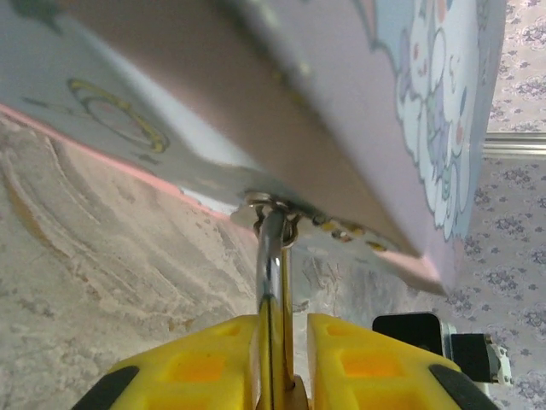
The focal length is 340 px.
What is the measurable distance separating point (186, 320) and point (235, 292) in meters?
0.03

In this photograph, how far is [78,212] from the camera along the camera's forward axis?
0.08 meters

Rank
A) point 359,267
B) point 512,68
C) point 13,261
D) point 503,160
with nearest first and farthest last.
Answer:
point 13,261 < point 359,267 < point 512,68 < point 503,160

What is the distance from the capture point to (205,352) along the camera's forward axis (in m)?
0.07

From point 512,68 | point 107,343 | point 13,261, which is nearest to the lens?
point 13,261

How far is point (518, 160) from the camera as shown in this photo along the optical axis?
718mm

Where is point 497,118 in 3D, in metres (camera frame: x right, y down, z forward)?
(0.456, -0.180, 0.685)

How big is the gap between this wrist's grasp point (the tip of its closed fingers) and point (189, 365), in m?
0.03

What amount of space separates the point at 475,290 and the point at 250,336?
69.7cm

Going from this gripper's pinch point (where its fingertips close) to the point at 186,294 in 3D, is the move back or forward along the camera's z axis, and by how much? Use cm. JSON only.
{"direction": "forward", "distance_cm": 2.3}

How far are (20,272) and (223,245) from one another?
0.213 ft

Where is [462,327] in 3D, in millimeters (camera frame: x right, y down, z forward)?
(347, 228, 619)

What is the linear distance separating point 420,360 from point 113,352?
0.08 m

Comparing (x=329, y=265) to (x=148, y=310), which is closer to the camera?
(x=148, y=310)

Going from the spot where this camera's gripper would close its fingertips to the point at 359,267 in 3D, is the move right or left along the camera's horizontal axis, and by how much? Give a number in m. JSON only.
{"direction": "right", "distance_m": 0.061}

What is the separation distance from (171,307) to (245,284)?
38mm

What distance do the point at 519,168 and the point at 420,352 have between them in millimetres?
815

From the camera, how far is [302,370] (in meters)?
0.20

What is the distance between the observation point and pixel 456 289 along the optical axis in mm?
653

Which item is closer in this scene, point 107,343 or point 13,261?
point 13,261

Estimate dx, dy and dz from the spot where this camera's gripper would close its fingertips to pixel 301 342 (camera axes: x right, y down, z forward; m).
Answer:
(0.013, 0.043, 0.097)

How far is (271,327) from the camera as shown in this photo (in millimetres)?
77

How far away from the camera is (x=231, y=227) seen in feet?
0.43

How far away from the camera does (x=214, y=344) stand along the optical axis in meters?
0.07

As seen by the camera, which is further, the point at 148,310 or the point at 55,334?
the point at 148,310

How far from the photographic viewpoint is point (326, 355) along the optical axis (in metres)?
0.07

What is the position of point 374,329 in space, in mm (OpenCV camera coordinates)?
(58, 73, 198)
